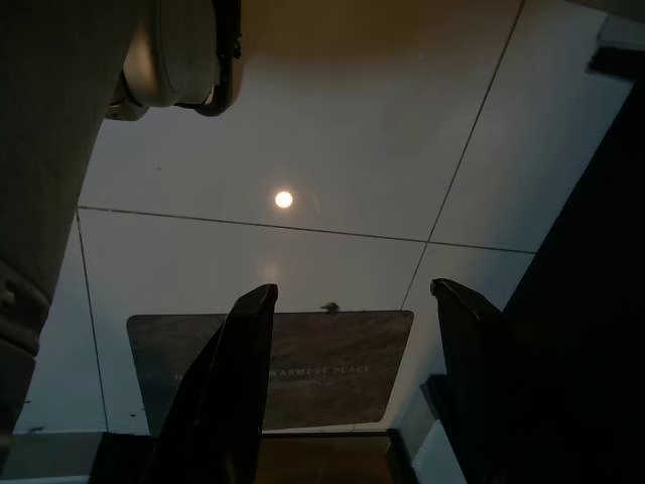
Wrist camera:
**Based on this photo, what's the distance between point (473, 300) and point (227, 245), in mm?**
It's about 623 millimetres.

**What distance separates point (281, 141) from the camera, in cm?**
Maybe 59.7 centimetres.

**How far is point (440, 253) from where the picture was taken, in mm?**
It's roughly 757 millimetres from the lens.

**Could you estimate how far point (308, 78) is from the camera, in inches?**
21.8 inches from the camera.

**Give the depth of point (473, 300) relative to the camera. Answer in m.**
The depth is 0.092 metres.

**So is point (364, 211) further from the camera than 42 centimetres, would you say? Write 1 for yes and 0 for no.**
1

